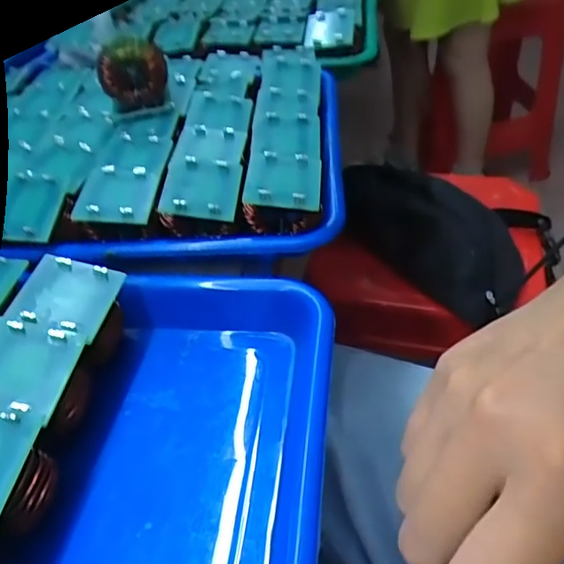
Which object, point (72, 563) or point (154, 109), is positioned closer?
point (72, 563)

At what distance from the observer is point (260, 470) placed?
0.788ft

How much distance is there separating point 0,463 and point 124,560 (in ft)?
0.208

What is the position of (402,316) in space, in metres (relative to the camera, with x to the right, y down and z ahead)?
(0.146, 0.041, 0.653)

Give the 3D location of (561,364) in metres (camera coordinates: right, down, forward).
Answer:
(0.074, 0.022, 0.142)

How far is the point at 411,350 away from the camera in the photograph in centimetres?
67.6

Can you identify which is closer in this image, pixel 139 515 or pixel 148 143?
pixel 139 515

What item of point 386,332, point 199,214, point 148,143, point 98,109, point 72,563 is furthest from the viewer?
point 386,332

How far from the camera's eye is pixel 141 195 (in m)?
0.336

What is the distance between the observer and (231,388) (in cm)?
27.3

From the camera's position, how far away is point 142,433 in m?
0.262

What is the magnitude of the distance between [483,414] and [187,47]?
1.653ft

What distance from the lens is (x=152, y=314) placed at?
0.306 metres

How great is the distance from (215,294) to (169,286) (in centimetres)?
2.6

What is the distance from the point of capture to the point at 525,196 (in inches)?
32.25

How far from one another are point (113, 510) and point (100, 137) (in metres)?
0.285

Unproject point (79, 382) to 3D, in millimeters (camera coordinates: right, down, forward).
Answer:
(-101, 50, 270)

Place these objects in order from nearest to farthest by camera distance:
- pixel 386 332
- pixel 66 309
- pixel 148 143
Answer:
pixel 66 309 < pixel 148 143 < pixel 386 332

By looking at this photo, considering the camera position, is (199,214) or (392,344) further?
(392,344)

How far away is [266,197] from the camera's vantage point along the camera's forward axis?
0.313 metres

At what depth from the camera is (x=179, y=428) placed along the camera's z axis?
0.857ft

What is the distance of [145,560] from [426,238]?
0.520 metres

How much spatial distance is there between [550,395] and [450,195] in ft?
1.986
